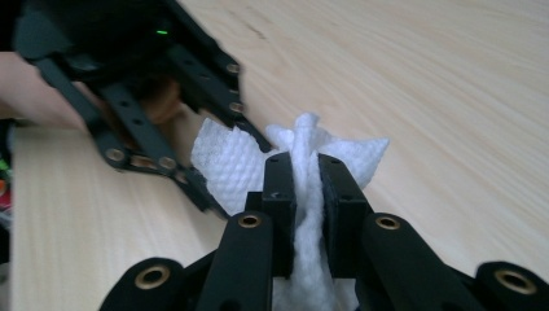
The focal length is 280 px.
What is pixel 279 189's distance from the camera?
0.076 metres

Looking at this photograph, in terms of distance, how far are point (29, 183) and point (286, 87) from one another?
0.741ft

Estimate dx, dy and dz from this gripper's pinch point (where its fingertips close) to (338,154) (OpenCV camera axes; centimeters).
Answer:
(1.3, -0.7, -1.6)

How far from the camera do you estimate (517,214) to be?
0.562 feet

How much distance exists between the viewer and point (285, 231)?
2.88 inches

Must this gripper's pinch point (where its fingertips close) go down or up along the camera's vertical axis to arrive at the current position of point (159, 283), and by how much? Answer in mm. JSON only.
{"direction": "down", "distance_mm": 18}

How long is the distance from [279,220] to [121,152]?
93 millimetres

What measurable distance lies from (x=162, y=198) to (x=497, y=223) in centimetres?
21.7

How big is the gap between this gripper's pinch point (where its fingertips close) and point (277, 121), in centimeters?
13.1

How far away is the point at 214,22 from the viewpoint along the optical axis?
0.360 m

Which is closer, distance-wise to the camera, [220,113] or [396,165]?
[220,113]

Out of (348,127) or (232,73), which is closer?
(232,73)

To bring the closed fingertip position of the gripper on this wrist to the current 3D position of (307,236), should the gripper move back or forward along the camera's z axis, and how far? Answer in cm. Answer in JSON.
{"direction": "back", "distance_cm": 3.2}

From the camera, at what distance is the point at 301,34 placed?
324 mm

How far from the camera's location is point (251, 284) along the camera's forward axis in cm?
5.0

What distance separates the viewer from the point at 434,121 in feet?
0.735

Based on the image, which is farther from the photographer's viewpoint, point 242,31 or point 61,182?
point 242,31

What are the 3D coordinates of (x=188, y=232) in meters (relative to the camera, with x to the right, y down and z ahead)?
(-0.056, 0.050, 0.182)

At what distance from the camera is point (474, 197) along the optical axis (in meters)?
0.180

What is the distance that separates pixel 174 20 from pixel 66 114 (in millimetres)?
82

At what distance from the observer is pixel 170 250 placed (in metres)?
0.175

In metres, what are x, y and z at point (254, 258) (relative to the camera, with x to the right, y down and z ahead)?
(-0.004, 0.020, 0.056)

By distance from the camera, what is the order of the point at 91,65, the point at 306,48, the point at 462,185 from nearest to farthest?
the point at 91,65 < the point at 462,185 < the point at 306,48

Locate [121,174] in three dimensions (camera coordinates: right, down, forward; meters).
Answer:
(-0.118, 0.015, 0.217)

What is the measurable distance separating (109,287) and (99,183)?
0.083m

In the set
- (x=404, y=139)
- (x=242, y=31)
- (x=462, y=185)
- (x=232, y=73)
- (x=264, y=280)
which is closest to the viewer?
(x=264, y=280)

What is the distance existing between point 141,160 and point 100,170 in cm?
11.5
